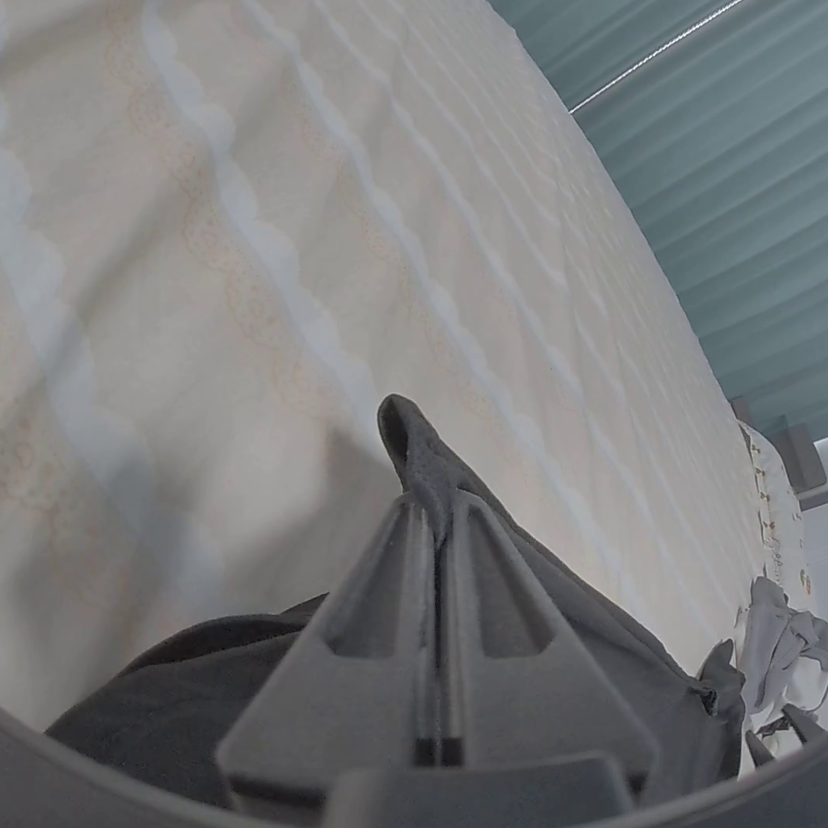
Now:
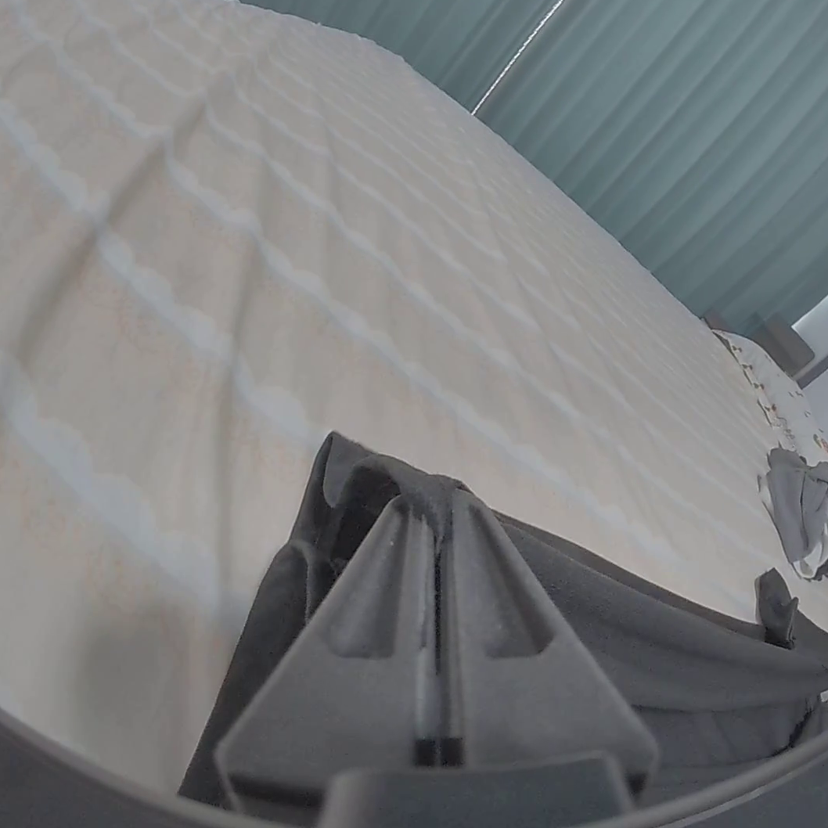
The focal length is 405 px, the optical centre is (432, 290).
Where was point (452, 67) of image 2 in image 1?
[564, 58]
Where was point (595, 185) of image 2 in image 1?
[672, 229]
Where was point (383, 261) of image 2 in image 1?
[405, 243]
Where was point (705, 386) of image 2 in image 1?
[720, 489]
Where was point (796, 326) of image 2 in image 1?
[818, 444]
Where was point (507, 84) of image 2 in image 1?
[616, 93]
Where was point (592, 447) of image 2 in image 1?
[594, 574]
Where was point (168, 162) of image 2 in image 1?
[146, 18]
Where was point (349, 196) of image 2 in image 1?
[394, 142]
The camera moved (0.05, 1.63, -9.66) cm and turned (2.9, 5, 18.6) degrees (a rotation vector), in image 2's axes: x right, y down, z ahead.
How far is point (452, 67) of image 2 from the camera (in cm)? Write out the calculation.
Match in image 1: (564, 58)
Lens distortion: too large to triangulate
Estimated depth ≈ 144.7 cm
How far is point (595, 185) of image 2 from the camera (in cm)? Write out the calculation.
Match in image 1: (672, 229)
Lens distortion: too large to triangulate
Estimated depth ≈ 152.3 cm
